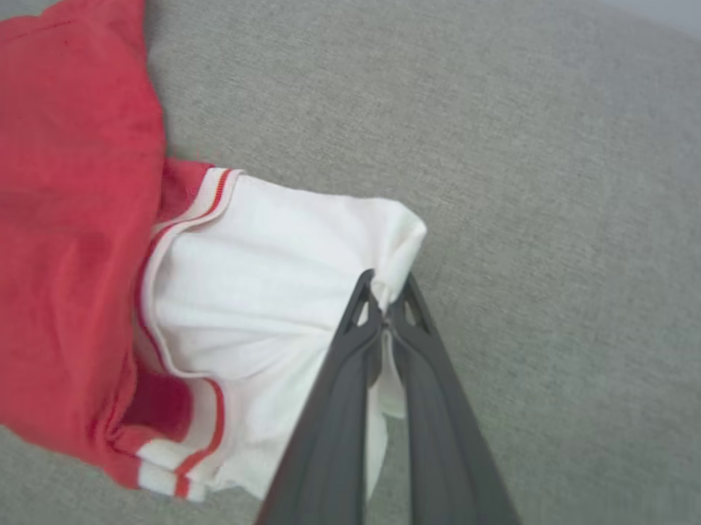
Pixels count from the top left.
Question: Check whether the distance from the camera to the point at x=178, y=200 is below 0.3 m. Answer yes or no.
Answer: Yes

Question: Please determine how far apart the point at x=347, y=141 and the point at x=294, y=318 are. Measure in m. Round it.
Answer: 0.10

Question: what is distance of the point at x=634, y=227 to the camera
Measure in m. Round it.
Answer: 0.16

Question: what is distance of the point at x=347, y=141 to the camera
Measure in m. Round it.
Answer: 0.18

